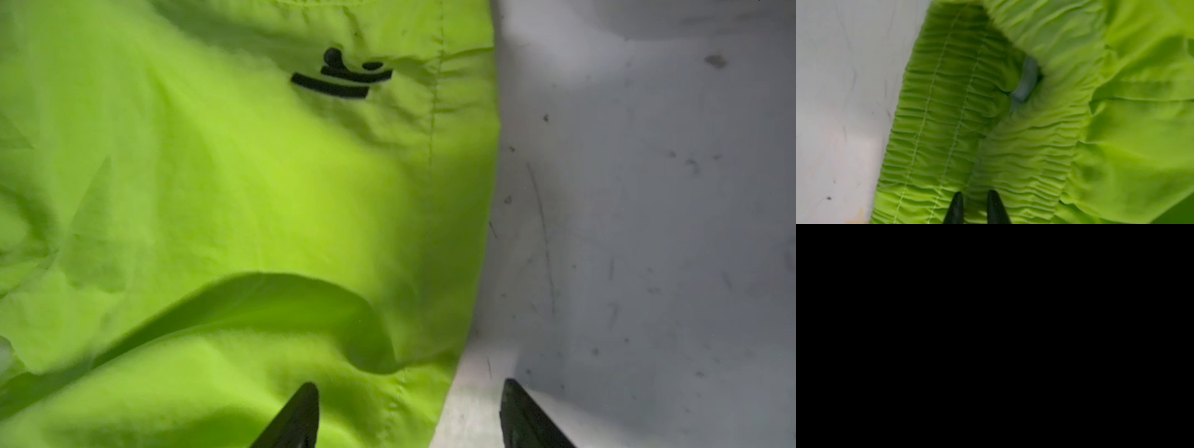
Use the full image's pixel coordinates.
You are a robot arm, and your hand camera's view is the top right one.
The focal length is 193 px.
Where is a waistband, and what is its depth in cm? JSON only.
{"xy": [945, 123], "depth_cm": 10.3}
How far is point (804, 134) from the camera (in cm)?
12.8
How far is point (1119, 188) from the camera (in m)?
0.099
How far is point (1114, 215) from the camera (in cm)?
10.1
